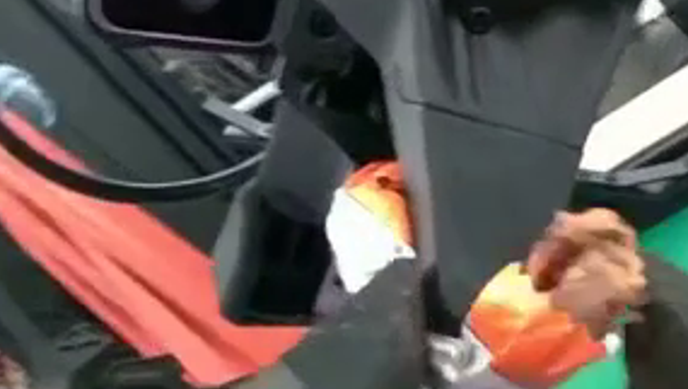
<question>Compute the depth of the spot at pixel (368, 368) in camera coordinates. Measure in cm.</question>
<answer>Roughly 7.2 cm.</answer>
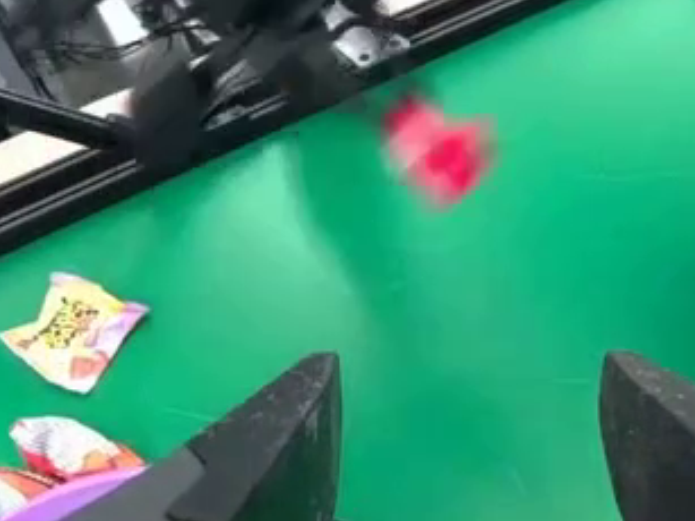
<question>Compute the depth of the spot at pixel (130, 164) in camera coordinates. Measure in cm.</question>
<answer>Roughly 60.9 cm.</answer>
